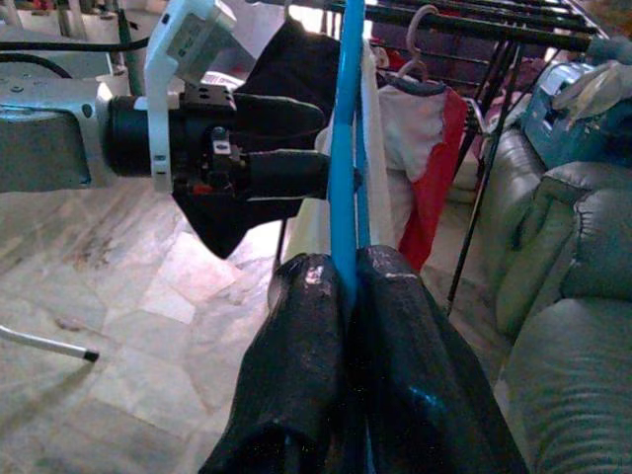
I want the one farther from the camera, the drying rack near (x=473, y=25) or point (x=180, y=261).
Point (x=180, y=261)
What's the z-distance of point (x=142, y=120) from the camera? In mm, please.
216mm
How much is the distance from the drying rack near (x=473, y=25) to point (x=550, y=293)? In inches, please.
20.3in
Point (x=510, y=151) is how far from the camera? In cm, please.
124.4cm
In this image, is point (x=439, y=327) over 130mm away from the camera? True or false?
False
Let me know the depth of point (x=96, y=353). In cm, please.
92.9cm
